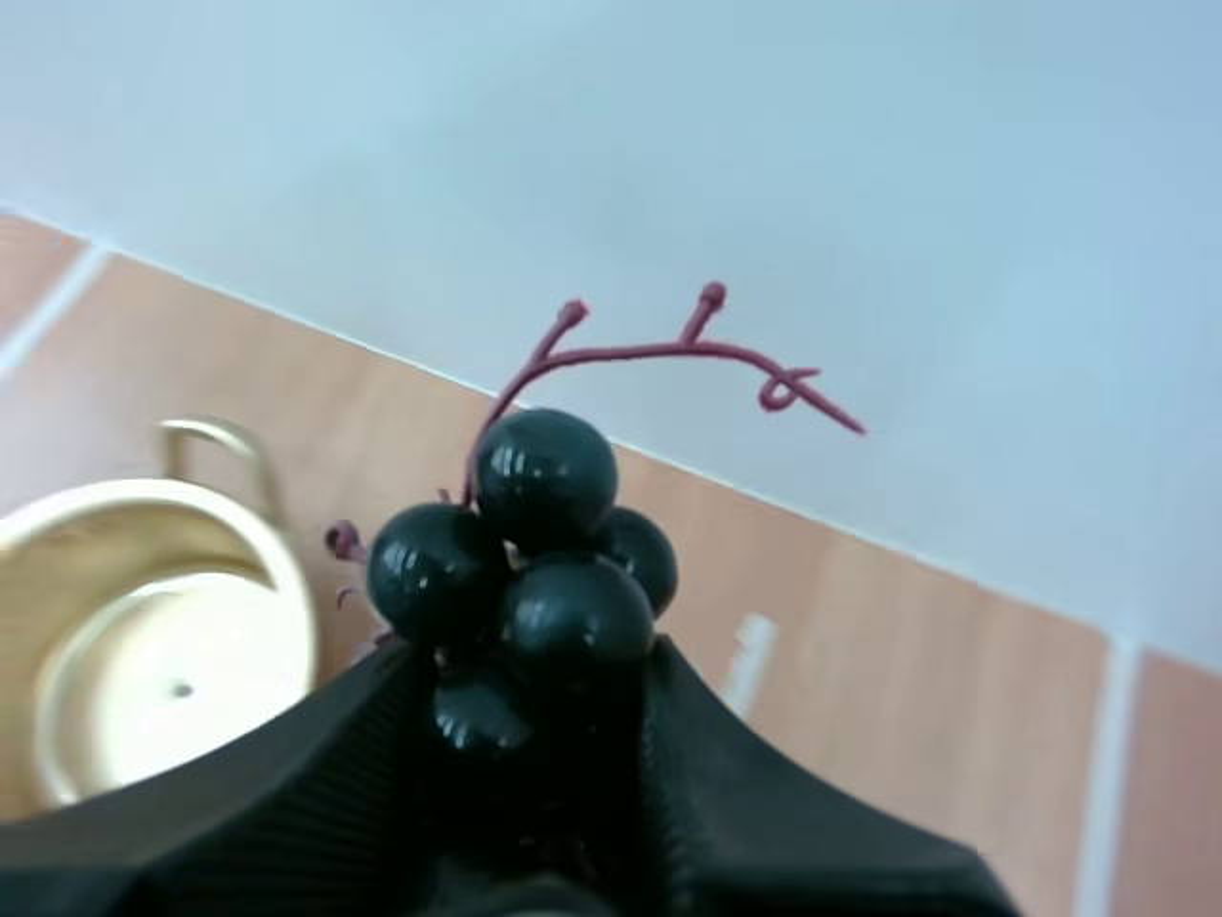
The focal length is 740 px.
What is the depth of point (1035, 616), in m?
0.354
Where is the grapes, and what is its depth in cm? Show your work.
Position in the image: (545, 497)
Edges: (476, 497), (614, 456)
Size in the image = √((614 − 476)² + (497 − 456)²) = 144 px
Actual size ≈ 2.1 cm
Distance from the camera = focal length × actual size / size in the image = 740 × 2.1 / 144 = 10.8 cm
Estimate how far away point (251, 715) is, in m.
0.275
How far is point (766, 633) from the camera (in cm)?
35.4
